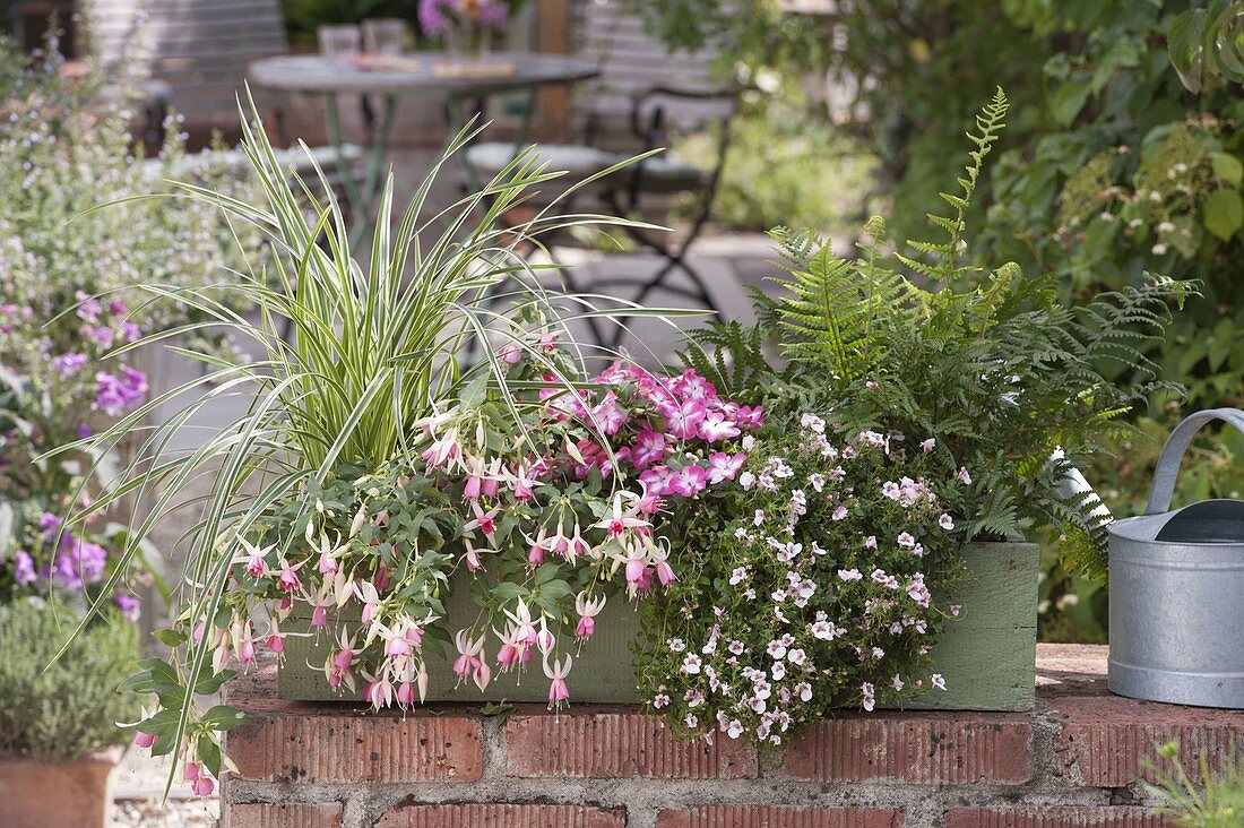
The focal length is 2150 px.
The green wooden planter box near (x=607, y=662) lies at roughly 6.8 feet from the camera.
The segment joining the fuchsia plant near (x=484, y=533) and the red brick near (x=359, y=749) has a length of 0.8 feet.
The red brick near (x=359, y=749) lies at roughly 6.7 feet from the camera.
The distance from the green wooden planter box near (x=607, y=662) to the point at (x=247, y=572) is 1.2 feet.
